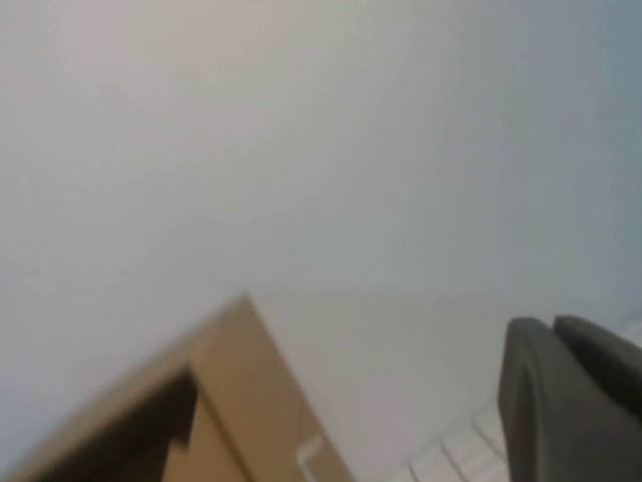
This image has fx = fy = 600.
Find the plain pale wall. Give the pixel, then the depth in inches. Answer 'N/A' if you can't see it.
(301, 121), 23.8 inches
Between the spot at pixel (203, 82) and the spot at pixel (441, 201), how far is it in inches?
11.0 inches
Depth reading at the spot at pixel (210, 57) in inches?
22.4 inches
